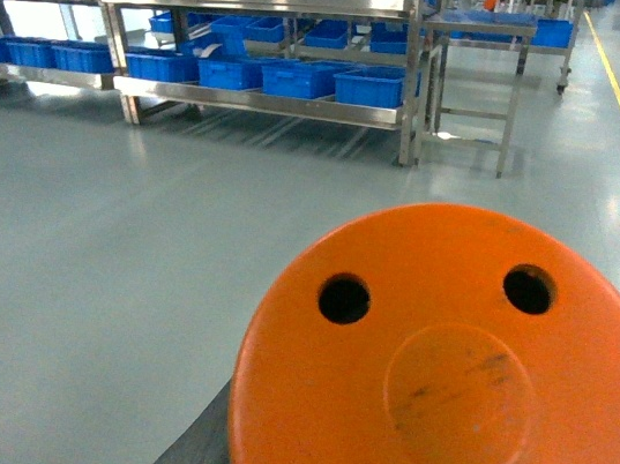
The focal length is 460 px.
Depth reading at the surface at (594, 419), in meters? 0.06 m
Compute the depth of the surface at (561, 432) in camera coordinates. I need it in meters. 0.06 m
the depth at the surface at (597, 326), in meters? 0.07 m
